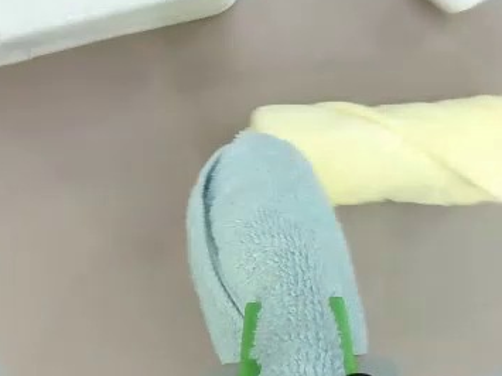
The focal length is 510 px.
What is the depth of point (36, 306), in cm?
45.8
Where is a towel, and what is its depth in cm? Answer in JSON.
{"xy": [267, 246], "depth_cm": 15.6}
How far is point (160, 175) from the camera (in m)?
0.427
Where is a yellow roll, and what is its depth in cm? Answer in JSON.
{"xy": [460, 151], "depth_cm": 35.2}
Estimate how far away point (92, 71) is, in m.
0.399
